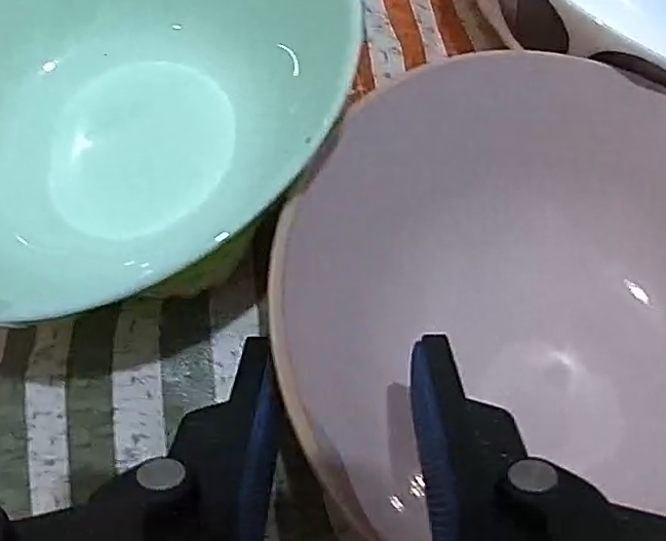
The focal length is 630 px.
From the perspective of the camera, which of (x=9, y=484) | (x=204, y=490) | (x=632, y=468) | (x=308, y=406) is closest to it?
(x=204, y=490)

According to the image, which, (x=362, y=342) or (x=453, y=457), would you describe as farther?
(x=362, y=342)

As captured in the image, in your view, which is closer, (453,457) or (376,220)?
(453,457)

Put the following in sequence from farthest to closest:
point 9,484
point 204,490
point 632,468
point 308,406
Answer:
point 632,468 → point 9,484 → point 308,406 → point 204,490

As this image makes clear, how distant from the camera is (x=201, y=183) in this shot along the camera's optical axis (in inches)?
6.69

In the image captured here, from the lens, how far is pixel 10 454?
0.436 ft

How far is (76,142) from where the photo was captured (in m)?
0.176

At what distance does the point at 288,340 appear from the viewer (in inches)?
4.38

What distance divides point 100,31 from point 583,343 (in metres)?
0.173

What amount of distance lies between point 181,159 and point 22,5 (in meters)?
0.073

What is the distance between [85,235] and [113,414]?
0.176 ft

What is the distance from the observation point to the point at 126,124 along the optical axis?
17.9 centimetres

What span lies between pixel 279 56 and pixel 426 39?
7.0cm

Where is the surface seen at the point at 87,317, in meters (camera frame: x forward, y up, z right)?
(0.149, -0.013, -0.061)

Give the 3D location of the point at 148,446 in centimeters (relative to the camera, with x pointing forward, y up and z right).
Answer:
(13.3, -4.0, -4.1)

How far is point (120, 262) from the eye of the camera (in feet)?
0.511

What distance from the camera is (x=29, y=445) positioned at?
13.4 cm

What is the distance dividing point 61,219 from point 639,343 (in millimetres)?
168

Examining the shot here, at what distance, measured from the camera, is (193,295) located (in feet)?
0.489

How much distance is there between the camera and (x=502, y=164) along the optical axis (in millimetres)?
163

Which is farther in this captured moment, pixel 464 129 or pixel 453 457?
pixel 464 129

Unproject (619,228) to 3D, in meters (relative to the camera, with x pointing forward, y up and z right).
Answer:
(0.170, 0.011, 0.083)

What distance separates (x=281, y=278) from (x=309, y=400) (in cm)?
2.3
